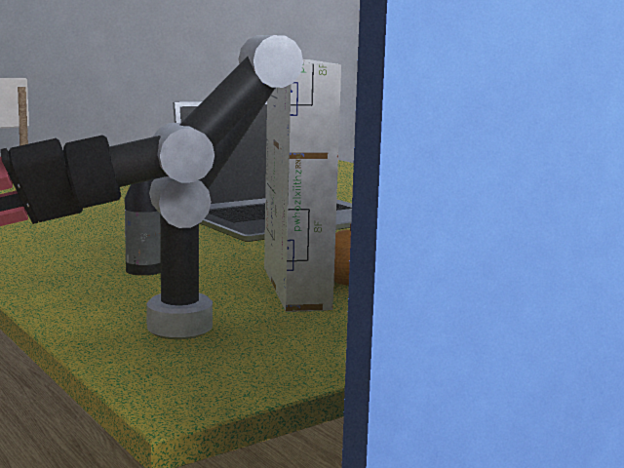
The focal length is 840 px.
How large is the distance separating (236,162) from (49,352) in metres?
0.76

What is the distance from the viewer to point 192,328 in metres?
0.91

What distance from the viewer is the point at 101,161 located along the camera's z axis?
32.27 inches

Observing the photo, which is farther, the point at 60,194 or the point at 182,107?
the point at 182,107

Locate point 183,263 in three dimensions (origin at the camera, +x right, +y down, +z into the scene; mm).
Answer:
(-139, 32, 909)

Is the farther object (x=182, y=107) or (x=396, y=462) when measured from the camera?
(x=182, y=107)

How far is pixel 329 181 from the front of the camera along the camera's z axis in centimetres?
98.9

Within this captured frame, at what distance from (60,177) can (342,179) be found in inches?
47.46

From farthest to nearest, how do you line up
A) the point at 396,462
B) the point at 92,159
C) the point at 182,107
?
the point at 182,107 > the point at 92,159 > the point at 396,462

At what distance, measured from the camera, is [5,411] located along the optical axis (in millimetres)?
2279

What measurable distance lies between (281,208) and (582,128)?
0.58 metres

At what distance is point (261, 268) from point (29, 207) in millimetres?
416

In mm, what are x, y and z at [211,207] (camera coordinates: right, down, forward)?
(-186, -50, 1551)

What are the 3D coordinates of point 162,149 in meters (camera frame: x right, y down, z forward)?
(-0.148, -0.083, 0.829)

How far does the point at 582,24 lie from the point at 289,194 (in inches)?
21.55

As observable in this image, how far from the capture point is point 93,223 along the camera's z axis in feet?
4.77

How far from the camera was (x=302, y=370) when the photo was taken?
842mm

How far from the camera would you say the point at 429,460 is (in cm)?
46.7

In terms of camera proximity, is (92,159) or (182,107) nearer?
(92,159)

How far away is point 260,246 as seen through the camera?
52.48 inches

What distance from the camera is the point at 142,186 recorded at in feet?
3.71

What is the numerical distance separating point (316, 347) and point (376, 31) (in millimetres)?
555

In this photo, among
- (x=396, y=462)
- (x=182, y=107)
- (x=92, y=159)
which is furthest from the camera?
(x=182, y=107)
